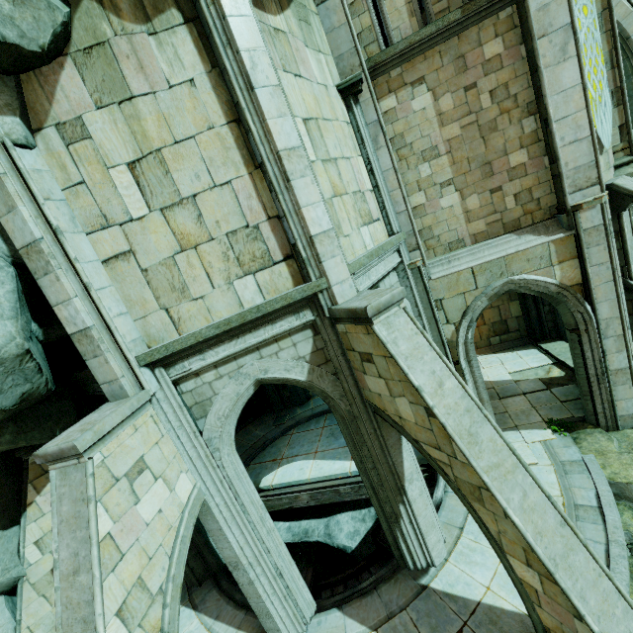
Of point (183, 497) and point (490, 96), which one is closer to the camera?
point (183, 497)

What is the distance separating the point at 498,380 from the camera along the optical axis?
12664mm

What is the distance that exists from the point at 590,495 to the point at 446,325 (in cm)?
505

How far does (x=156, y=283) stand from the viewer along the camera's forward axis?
18.0ft

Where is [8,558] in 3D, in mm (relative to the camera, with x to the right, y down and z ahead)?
(-6704, 5262, 6887)

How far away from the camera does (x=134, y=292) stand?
17.9 ft

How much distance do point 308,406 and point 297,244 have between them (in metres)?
12.7

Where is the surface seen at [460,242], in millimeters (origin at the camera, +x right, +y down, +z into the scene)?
(3975, -2035, 8742)

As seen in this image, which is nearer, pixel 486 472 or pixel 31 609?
pixel 486 472

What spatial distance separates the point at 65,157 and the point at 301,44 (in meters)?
5.08

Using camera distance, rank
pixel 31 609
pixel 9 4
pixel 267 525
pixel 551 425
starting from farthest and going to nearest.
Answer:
1. pixel 551 425
2. pixel 31 609
3. pixel 267 525
4. pixel 9 4

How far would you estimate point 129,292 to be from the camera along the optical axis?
544cm

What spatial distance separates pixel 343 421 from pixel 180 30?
24.1 ft

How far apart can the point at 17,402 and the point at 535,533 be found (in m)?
8.08

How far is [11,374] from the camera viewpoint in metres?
4.98

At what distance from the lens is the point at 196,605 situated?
8.63 m

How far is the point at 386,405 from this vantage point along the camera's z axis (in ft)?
18.9

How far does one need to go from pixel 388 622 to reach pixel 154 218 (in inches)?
362

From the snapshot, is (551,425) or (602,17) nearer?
(602,17)

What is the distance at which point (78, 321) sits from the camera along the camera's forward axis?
4965 millimetres

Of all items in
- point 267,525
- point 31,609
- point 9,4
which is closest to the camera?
point 9,4

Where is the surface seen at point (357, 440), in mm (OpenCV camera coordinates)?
(850, 2571, 6555)

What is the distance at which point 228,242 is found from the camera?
5566 millimetres
